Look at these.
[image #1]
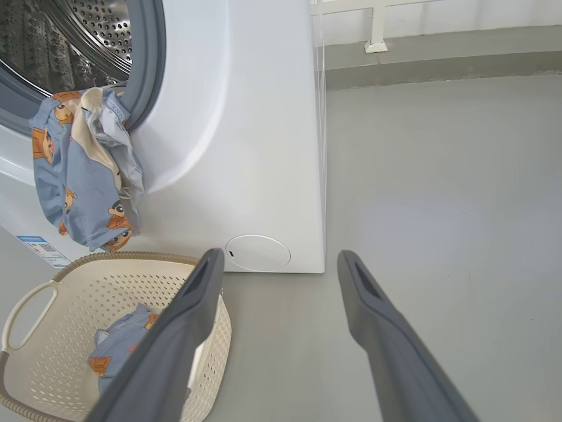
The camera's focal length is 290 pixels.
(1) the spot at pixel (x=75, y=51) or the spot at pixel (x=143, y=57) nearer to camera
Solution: the spot at pixel (x=143, y=57)
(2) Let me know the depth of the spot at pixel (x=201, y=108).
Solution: roughly 30.0 cm
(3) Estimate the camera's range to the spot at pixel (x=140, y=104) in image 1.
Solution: roughly 30.6 cm
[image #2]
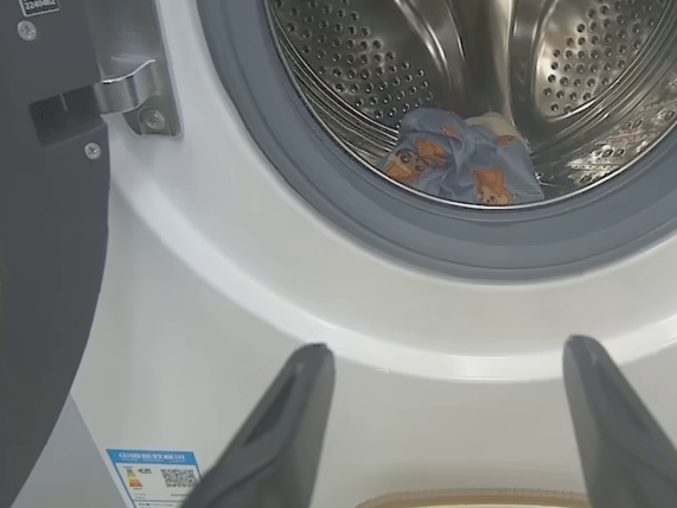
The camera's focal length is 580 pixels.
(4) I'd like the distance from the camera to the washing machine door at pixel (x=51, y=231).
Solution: roughly 27.9 cm
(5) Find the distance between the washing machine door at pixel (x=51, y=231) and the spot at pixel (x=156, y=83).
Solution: roughly 10.5 cm
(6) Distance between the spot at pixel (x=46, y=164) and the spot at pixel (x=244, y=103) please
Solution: roughly 11.3 cm
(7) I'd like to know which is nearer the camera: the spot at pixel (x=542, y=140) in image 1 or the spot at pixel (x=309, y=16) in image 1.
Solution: the spot at pixel (x=309, y=16) in image 1
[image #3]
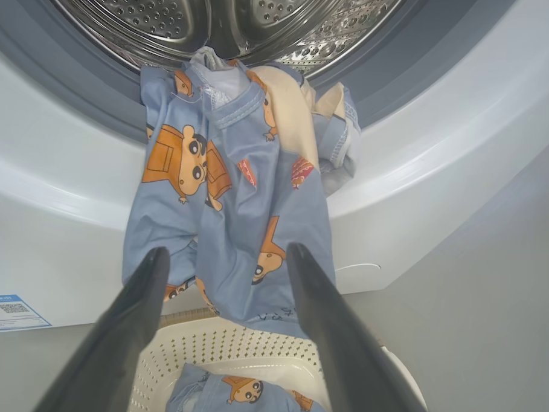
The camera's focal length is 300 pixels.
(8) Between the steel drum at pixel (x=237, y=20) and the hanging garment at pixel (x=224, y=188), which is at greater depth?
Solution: the steel drum
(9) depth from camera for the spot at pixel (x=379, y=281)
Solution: roughly 50.1 cm
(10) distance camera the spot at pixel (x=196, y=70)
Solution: roughly 23.9 cm
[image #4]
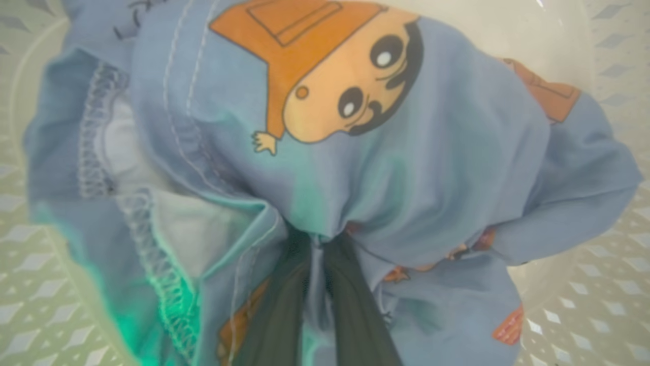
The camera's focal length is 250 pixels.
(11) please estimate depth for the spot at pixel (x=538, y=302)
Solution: roughly 11.3 cm
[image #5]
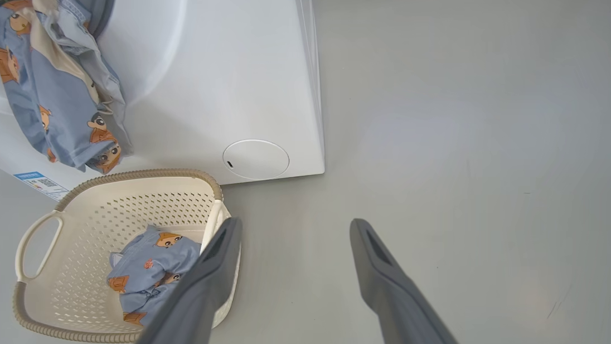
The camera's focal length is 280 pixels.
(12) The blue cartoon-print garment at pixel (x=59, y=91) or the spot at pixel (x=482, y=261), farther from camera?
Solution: the spot at pixel (x=482, y=261)
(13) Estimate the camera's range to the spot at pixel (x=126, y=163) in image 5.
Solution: roughly 43.4 cm
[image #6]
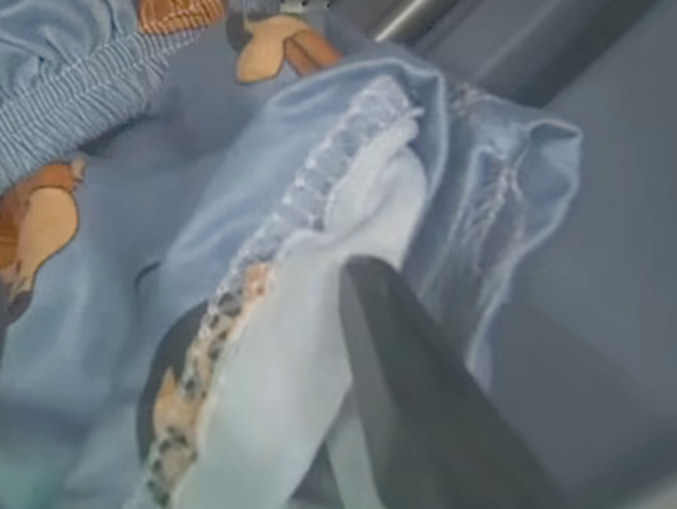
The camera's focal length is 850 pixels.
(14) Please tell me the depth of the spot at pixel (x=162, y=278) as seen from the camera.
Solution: roughly 11.7 cm
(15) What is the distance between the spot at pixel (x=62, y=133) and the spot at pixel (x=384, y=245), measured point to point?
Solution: roughly 8.0 cm
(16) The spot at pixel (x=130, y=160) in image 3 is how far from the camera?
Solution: roughly 20.9 cm
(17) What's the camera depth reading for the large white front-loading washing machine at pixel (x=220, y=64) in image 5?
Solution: roughly 29.5 cm
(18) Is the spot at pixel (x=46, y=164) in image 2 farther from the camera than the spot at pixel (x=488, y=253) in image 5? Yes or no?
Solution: no
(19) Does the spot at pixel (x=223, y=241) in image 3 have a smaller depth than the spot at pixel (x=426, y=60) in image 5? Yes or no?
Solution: yes
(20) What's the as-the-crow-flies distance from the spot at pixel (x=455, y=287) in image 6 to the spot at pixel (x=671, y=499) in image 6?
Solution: roughly 3.4 cm
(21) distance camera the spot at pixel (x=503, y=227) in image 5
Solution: roughly 39.6 cm
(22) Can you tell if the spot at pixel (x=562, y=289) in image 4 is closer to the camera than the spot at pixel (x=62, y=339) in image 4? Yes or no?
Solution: no
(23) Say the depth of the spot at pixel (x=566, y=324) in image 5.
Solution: roughly 32.1 cm
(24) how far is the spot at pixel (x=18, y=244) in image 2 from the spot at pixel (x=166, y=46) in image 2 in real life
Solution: roughly 13.3 cm
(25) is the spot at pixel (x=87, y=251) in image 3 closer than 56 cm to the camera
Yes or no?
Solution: yes
